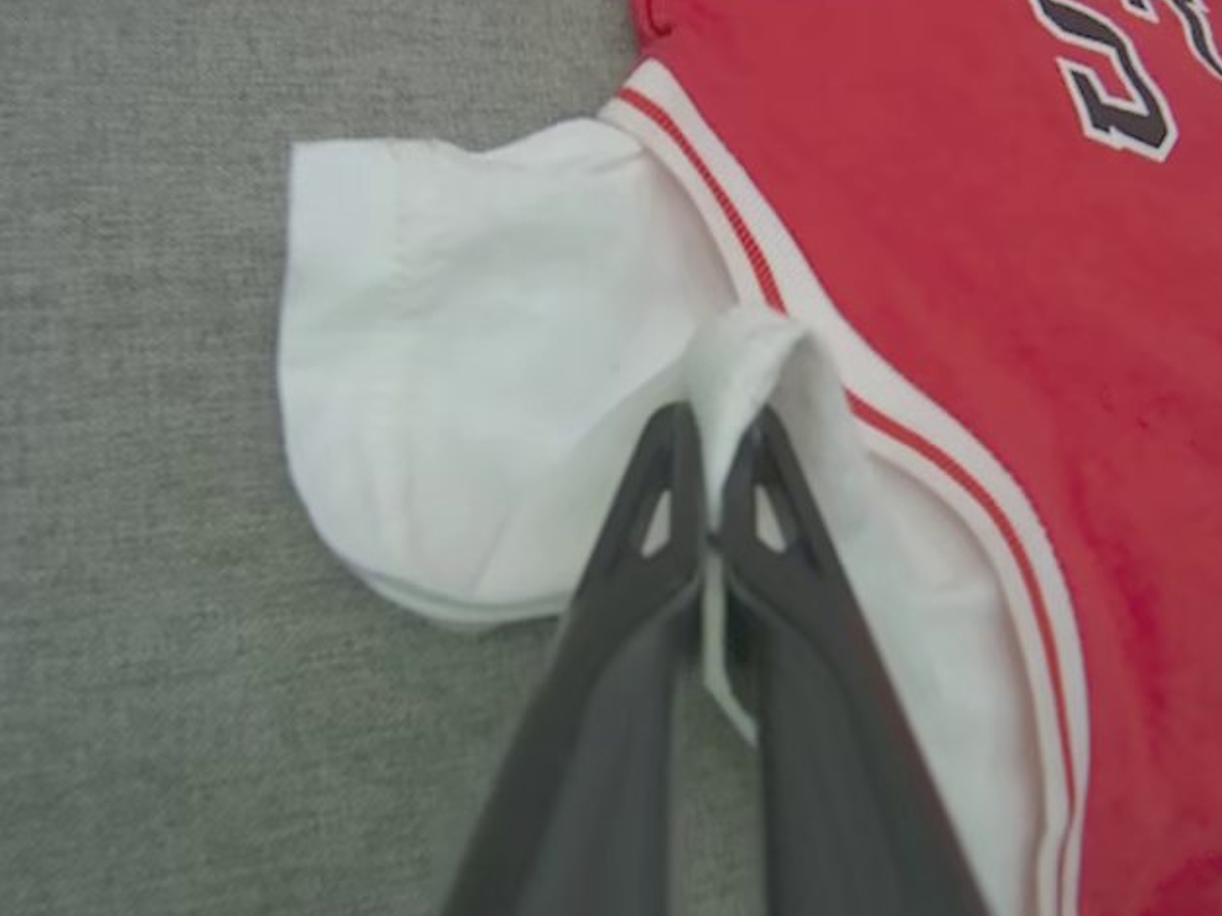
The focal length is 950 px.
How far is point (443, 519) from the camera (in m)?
0.126
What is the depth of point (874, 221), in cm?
16.4
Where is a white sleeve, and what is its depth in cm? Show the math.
Location: (503, 287)
Endpoints: (487, 152), (527, 616)
Apparent size = √((527 − 487)² + (616 − 152)²) = 466 px
Real size ≈ 6.7 cm
Depth = focal length × real size / apparent size = 950 × 6.7 / 466 = 13.7 cm
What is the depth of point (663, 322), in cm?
14.4
